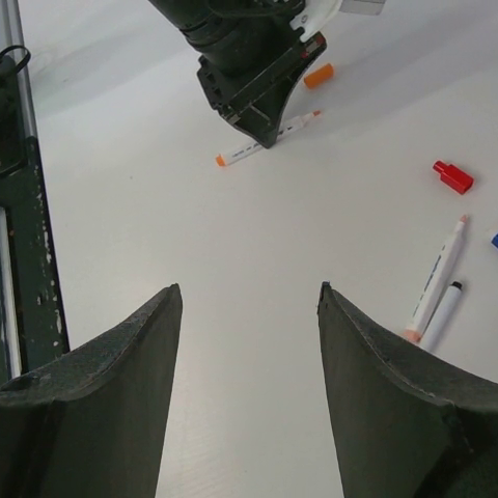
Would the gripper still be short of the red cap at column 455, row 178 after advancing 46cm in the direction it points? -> no
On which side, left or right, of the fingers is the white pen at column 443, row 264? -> right
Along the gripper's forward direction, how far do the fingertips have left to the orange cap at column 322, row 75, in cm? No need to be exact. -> 34
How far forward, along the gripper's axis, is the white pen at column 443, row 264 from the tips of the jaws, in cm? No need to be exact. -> 13
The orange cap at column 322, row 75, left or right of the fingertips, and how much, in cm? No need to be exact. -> right: 7
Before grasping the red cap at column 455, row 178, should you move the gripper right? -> yes
